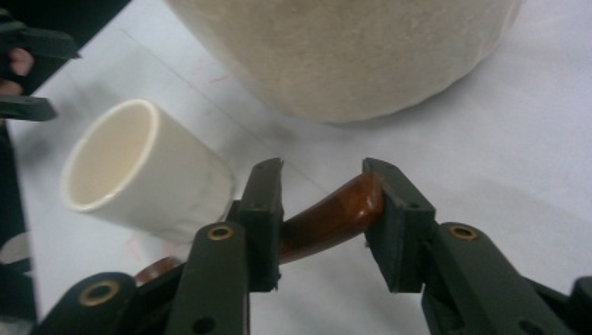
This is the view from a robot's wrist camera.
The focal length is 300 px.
Input: Judging by the image, how wide do you think the cup at (147, 179) is? I need it in millimeters. Tell me briefly.
Output: It's about 58 mm across.
Input: How long is the cup at (147, 179)? I need it in millimeters. Tell me briefly.
Output: It comes to about 89 mm.
Input: Could you estimate how far the cup at (147, 179) is from the camera? I need it in millimeters. Tell me briefly.
Output: About 137 mm.
